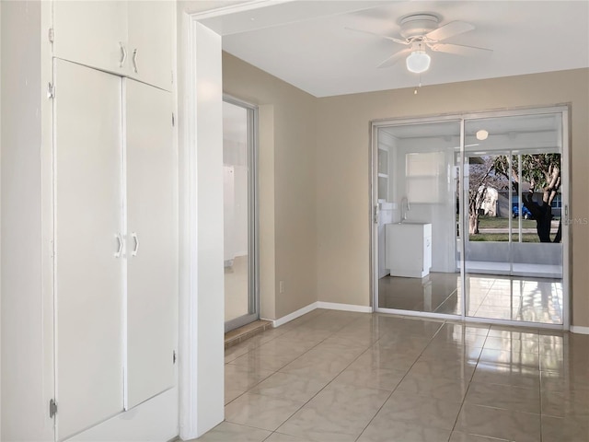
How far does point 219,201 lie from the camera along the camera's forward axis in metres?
2.70

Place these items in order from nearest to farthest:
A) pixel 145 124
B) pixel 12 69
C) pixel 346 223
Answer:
pixel 12 69
pixel 145 124
pixel 346 223

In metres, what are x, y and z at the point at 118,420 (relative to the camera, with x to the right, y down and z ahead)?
(-0.80, 0.91, 2.24)

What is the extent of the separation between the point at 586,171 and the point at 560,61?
1.05 metres

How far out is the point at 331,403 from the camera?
3.02m

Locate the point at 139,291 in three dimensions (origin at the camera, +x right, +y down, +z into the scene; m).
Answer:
(-0.73, 0.33, 2.32)

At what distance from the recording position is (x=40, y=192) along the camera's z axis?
1888 millimetres

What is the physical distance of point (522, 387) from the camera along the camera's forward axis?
10.7 feet

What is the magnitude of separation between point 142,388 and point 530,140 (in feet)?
14.0

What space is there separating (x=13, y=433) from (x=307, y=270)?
12.6 ft

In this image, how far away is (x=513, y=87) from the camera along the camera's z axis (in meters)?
4.86

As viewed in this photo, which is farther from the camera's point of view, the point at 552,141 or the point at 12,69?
the point at 552,141

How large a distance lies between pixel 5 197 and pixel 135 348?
34.4 inches

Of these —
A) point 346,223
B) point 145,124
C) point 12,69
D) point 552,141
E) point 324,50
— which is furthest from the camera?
point 346,223

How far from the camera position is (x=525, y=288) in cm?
495

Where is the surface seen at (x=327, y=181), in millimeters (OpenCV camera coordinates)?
(383, -458, 5750)

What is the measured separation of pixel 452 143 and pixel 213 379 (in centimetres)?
369

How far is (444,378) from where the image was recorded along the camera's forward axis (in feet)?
11.3

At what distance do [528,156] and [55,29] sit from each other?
4.37 m

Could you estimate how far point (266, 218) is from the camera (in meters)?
4.90

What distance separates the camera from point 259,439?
8.41 feet

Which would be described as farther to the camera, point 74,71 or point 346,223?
point 346,223

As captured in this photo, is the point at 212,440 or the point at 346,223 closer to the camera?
the point at 212,440
